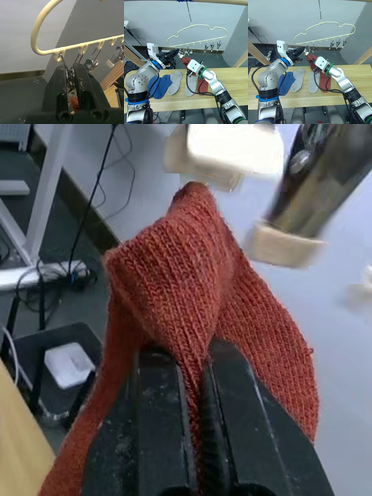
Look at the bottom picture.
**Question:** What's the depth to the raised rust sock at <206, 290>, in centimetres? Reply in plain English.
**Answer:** The camera sees the raised rust sock at <206, 290> at a depth of 8.7 cm.

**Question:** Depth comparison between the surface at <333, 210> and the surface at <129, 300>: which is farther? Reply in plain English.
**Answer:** Of the surface at <333, 210> and the surface at <129, 300>, the one sitting further away is the surface at <333, 210>.

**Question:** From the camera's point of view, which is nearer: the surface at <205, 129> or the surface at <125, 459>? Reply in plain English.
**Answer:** Weighing the surface at <205, 129> against the surface at <125, 459> for camera distance, the nearer is the surface at <125, 459>.

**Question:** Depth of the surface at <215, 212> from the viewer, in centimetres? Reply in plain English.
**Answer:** The camera's distance to the surface at <215, 212> comes out to 10.0 cm.

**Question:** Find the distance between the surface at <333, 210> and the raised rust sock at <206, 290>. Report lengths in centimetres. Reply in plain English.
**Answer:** The surface at <333, 210> and the raised rust sock at <206, 290> sit about 5.4 cm from each other.

